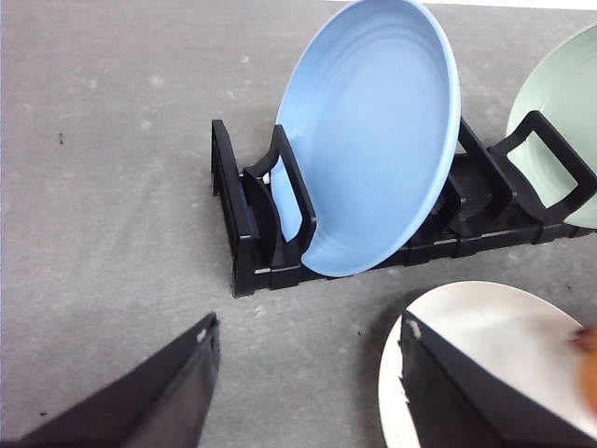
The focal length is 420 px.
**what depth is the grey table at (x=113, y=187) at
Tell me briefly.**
The depth is 384 mm.

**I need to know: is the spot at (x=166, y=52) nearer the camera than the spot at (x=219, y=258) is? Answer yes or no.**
No

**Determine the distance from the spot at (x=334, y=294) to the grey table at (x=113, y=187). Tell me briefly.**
approx 221 mm

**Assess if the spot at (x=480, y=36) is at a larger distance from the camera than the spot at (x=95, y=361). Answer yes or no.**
Yes

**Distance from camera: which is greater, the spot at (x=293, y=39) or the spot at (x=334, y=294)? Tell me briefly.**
The spot at (x=293, y=39) lies farther out.

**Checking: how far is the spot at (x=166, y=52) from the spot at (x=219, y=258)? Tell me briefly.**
Roughly 308 mm.

